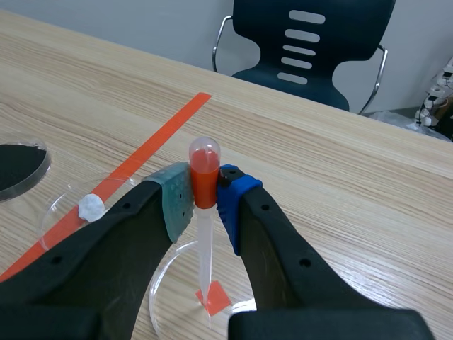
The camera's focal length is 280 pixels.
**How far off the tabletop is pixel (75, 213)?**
Its height is 0.0 cm.

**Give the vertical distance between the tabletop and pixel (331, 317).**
Its height is 17.8 cm.

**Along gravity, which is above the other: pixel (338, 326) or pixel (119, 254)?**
It's pixel (338, 326).

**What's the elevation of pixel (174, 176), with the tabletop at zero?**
Its height is 14.6 cm.

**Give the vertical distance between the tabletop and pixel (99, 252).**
Its height is 16.0 cm.

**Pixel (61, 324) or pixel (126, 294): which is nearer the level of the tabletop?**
It's pixel (126, 294).

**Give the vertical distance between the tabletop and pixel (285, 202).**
It's 0.0 cm up.

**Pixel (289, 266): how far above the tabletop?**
Its height is 16.3 cm.

